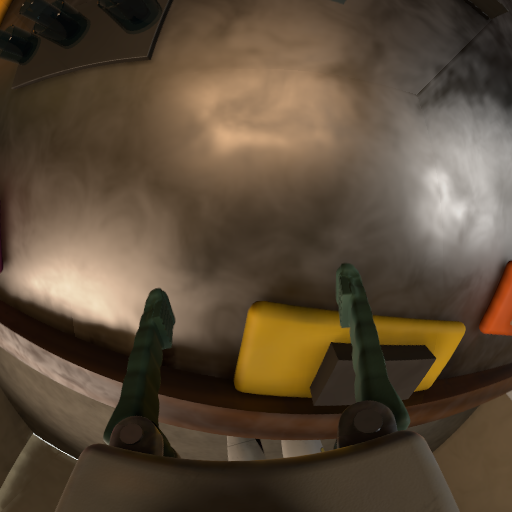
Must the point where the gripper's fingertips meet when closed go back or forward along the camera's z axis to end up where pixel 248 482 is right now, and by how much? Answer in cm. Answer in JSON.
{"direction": "back", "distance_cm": 13.8}

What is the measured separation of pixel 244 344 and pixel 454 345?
0.252m

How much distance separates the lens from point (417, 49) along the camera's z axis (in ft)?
0.411

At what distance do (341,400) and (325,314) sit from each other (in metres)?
0.091

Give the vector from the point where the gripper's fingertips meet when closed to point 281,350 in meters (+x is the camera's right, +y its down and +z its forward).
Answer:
(0.025, 0.052, 0.020)

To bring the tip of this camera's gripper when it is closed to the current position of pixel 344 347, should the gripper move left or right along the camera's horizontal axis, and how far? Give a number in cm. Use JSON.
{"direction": "right", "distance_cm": 8.0}

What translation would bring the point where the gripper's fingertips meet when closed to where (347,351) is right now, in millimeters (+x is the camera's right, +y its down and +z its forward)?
(81, 51, 7)

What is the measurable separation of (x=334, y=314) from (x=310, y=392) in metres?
0.094

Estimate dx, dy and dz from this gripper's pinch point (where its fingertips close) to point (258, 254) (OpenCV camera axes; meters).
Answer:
(0.005, -0.031, 0.015)

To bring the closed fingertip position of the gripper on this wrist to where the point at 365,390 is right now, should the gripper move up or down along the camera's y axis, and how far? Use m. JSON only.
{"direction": "down", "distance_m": 0.018}

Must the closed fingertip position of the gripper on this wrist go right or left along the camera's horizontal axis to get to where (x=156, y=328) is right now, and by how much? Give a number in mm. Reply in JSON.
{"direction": "left", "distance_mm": 59}

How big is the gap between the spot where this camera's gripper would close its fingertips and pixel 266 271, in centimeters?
2.8

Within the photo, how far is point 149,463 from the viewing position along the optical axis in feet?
0.132

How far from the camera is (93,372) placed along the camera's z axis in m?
0.188

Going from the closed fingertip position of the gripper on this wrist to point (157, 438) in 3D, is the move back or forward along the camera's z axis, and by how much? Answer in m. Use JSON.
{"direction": "back", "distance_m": 0.116}

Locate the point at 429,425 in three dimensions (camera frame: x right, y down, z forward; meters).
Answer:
(1.976, 1.930, 1.706)

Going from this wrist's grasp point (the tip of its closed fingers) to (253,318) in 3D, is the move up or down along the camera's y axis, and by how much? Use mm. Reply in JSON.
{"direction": "down", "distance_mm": 20}

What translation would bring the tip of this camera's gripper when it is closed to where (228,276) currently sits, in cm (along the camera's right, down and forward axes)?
(-2.0, -1.3, 2.1)

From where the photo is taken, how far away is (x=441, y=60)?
125 millimetres

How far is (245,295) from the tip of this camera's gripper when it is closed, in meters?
0.028
